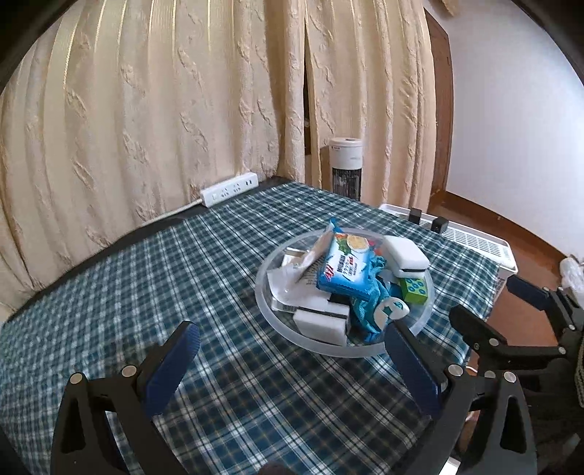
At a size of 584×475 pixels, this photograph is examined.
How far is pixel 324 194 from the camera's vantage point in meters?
0.578

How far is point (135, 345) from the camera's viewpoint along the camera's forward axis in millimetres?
237

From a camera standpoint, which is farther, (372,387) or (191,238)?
(191,238)

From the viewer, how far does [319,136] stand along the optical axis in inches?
26.30

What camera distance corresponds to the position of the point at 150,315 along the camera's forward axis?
28.3 cm

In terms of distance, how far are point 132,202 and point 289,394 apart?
0.581 meters

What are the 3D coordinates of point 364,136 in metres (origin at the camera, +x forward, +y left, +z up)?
(0.729, -0.263, 0.453)

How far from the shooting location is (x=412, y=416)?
0.153m

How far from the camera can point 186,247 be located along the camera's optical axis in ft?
1.402

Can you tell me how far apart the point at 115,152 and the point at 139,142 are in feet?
0.223

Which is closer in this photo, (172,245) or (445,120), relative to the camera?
(172,245)

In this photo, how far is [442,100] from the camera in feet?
4.739

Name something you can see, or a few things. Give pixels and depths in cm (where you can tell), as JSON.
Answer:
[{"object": "plaid worktop", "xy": [146, 285], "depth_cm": 34.2}, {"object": "clear round tray", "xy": [265, 303]}]

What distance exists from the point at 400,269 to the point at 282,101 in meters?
0.629

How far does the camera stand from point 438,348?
20.6 centimetres

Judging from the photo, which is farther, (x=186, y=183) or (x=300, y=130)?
(x=300, y=130)

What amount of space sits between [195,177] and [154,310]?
41.9cm

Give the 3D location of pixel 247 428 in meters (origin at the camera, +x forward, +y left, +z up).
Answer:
(0.163, 0.044, -0.161)
